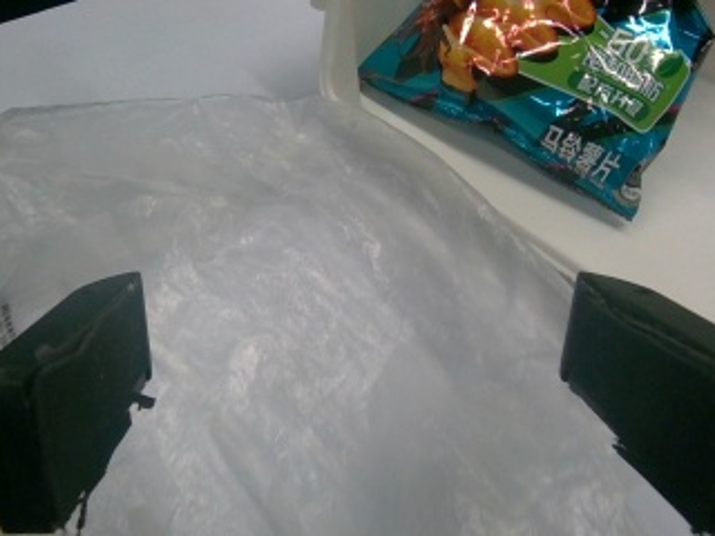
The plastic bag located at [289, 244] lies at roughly 22.6 cm from the camera.
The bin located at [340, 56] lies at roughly 25.1 cm from the camera.
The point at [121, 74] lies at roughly 31.1 cm from the camera.
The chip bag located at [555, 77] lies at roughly 22.5 cm from the camera.
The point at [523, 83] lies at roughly 23.1 cm from the camera.
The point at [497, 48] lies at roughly 23.5 cm from the camera.
